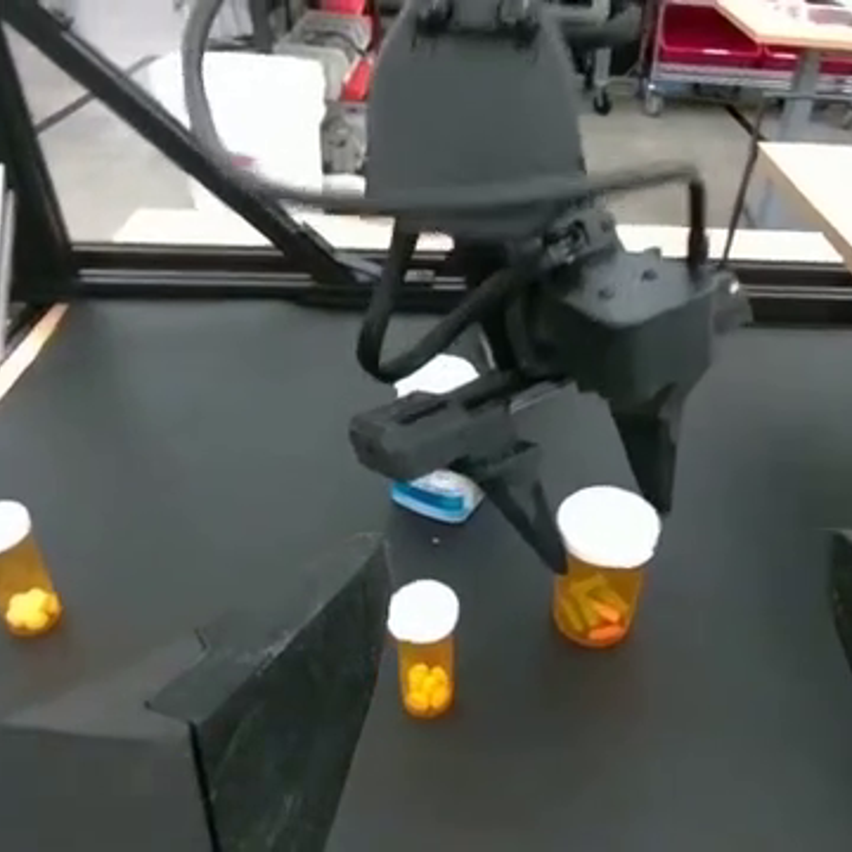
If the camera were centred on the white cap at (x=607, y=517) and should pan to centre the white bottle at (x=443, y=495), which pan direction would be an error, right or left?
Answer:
right
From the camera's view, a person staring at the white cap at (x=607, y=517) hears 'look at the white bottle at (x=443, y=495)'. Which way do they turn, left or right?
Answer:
left
